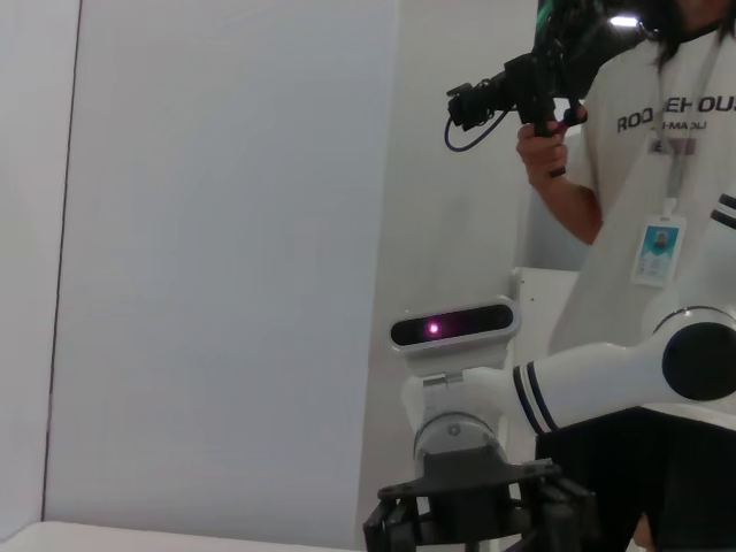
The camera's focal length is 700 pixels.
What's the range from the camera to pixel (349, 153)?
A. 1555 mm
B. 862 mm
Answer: B.
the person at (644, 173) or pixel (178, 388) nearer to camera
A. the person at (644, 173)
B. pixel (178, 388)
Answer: B.
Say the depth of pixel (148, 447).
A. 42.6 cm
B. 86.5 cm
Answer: B.
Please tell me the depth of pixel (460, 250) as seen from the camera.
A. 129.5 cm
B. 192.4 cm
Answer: B.
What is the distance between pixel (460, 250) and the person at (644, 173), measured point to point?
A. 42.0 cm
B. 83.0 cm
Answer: B.
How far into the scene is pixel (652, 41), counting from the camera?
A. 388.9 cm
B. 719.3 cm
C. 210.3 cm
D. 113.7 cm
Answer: D.
